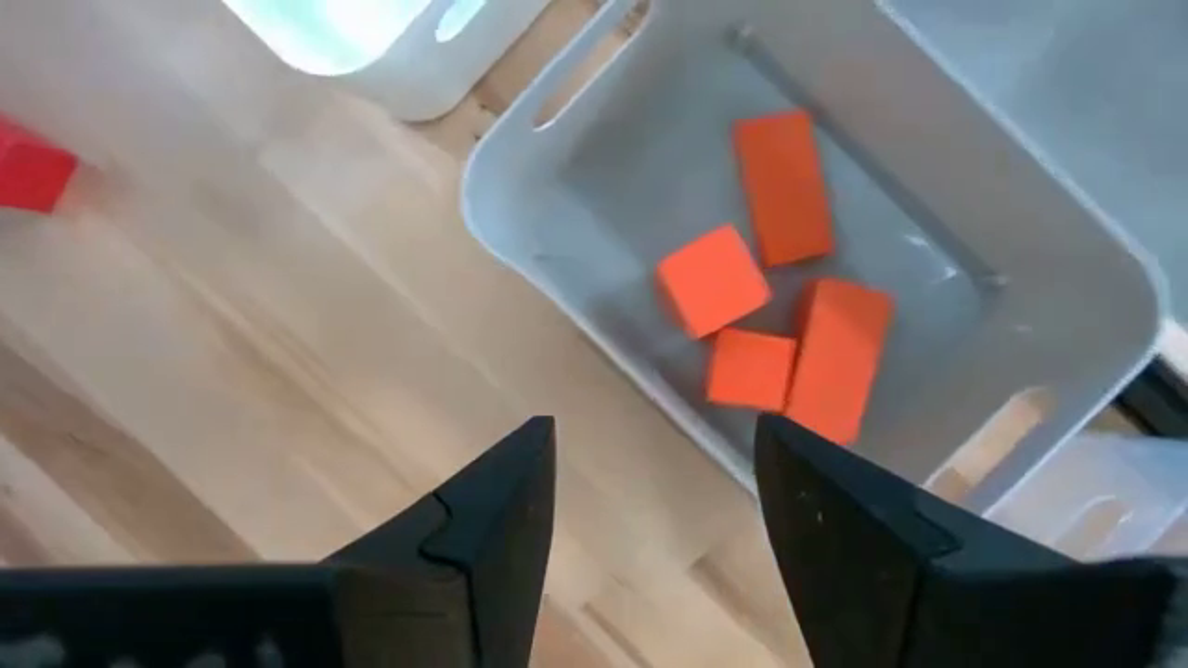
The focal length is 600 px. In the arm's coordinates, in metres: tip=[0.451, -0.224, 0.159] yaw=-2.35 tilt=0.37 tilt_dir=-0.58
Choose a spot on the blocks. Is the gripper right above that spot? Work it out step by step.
Blocks: pixel (780, 186)
Spot straight below the gripper: (655, 378)
Gap right in the image ≈ 0.052 m
Gap up in the image ≈ 0.080 m
Image right, in the arm's axes = (cos(yaw), sin(yaw)) = (cos(-2.35), sin(-2.35)) = (-0.703, -0.711)
Image up, in the arm's axes = (-sin(yaw), cos(yaw)) = (0.711, -0.703)
Move = gap right · image right + gap up · image up = 0.052 · (-0.703, -0.711) + 0.080 · (0.711, -0.703) = (0.020, -0.093) m
Target = tip + move = (0.451, -0.224) + (0.020, -0.093) = (0.471, -0.317) m
Distance to move = √(0.020² + (-0.093)²) = 0.095 m
Lined up (within 0.02 m)? 0.095 ≥ 0.02, so no
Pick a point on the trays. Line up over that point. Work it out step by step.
Trays: pixel (555, 242)
Spot straight below the gripper: (655, 378)
Gap right in the image ≈ -0.043 m
Gap up in the image ≈ 0.060 m
Image right, in the arm's axes = (cos(yaw), sin(yaw)) = (cos(-2.35), sin(-2.35)) = (-0.703, -0.711)
Image up, in the arm's axes = (-sin(yaw), cos(yaw)) = (0.711, -0.703)
Move = gap right · image right + gap up · image up = -0.043 · (-0.703, -0.711) + 0.060 · (0.711, -0.703) = (0.073, -0.012) m
Target = tip + move = (0.451, -0.224) + (0.073, -0.012) = (0.524, -0.236) m
Distance to move = √(0.073² + (-0.012)²) = 0.074 m
Lined up before the move (within 0.02 m)? 0.074 ≥ 0.02, so no
